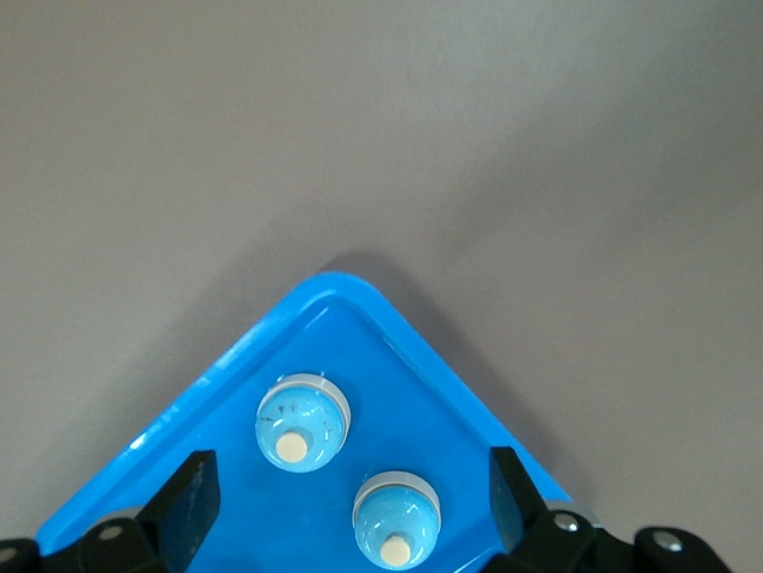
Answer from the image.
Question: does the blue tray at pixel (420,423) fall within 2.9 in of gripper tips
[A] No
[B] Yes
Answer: [A]

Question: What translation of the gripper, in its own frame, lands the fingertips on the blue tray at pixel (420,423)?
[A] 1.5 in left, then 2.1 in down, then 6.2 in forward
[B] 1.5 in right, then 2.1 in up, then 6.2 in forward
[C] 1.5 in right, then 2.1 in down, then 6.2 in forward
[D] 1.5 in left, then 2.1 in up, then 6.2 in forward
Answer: [C]

